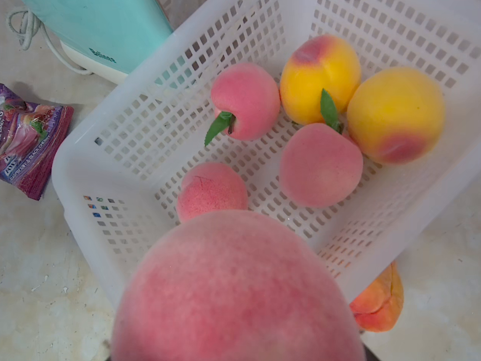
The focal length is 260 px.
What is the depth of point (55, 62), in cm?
43.6
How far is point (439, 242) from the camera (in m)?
0.260
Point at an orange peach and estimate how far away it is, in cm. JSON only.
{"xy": [377, 306], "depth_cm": 20.5}
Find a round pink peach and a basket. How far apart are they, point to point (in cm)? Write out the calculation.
Round pink peach: pixel (244, 93), depth ≈ 25.6 cm
Basket: pixel (125, 158), depth ≈ 29.2 cm
Gap in the image plane ≈ 14.5 cm
Depth gap = 29.2 - 25.6 = 3.6 cm
Straight-line distance = sqrt(gap in the image plane^2 + depth gap^2) = sqrt(14.5^2 + 3.6^2) = 14.9 cm
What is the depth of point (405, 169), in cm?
24.9
